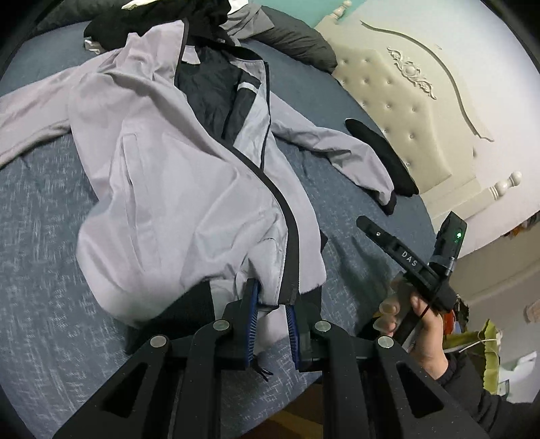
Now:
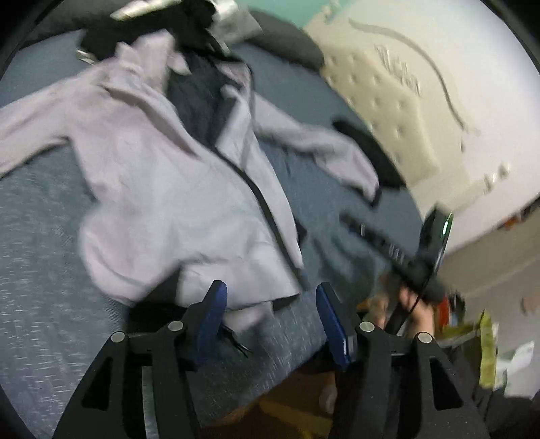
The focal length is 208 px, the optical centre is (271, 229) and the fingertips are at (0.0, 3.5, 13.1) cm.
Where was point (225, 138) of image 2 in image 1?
[244, 136]
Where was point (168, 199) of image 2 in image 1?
[181, 198]
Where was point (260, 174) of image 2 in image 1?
[280, 174]
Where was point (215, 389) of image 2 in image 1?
[229, 411]
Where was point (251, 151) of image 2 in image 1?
[270, 150]
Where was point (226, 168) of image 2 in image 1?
[245, 167]
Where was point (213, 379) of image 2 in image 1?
[227, 401]
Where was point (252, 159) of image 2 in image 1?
[271, 159]
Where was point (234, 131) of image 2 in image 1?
[253, 128]
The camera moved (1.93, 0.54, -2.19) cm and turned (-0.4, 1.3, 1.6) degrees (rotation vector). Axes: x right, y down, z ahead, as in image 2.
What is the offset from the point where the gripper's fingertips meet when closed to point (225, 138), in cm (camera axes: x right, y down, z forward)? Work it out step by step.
Match in image 1: (244, 136)
Lens distortion: small
Corrected for the turn = (244, 136) rotated by (0.4, -1.3, -1.6) degrees = (236, 135)
Disparity in x = 236 - 225 = 11 px
Pixels from centre = 236 - 271 = -35 px
Depth = (focal length × move right - pixels from centre × move ahead) / disparity = (208 × 1.93 - (-35) × (-2.19)) / 11 = (401.44 - 76.65) / 11 = 324.79 / 11 = 29.5 cm
Right of the camera ≈ -7.1 cm
Down from the camera ≈ -14.1 cm
Offset = (right, down, depth) - fingertips = (-7.1, -14.1, 29.5) - (0.0, 3.5, 13.1) = (-7.1, -17.6, 16.4) cm
Between the fingers? no
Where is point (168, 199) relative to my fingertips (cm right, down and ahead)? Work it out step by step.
Match in image 1: (181, 198)
Lens distortion: small
Corrected for the turn = (181, 198) rotated by (0.4, -1.3, -1.6) degrees = (174, 199)
Disparity in x = 174 - 168 = 6 px, too small to triangulate
Estimated depth ≈ 21.2 cm
Right of the camera ≈ -11.5 cm
Down from the camera ≈ -3.4 cm
Offset = (right, down, depth) - fingertips = (-11.5, -3.4, 21.2) - (0.0, 3.5, 13.1) = (-11.5, -6.9, 8.1) cm
Between the fingers? no
